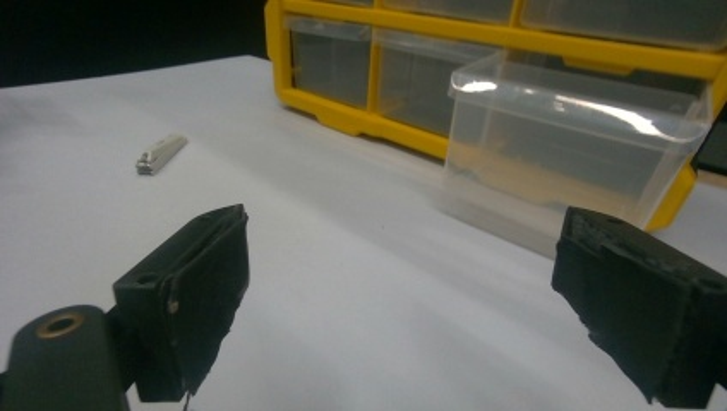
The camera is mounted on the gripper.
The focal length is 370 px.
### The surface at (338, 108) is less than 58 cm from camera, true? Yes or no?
yes

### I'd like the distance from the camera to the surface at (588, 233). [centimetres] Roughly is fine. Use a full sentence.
Seen from the camera, the surface at (588, 233) lies at a depth of 8 cm.

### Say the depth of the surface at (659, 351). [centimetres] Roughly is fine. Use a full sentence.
In this image, the depth of the surface at (659, 351) is roughly 6 cm.

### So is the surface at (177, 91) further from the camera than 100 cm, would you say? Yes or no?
no

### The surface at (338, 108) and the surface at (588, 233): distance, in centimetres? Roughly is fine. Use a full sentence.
The real-world distance between the surface at (338, 108) and the surface at (588, 233) is approximately 34 cm.

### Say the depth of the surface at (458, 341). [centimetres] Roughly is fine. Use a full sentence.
Seen from the camera, the surface at (458, 341) lies at a depth of 18 cm.

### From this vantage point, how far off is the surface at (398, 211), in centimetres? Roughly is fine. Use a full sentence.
As far as I can tell, the surface at (398, 211) is 27 cm from the camera.

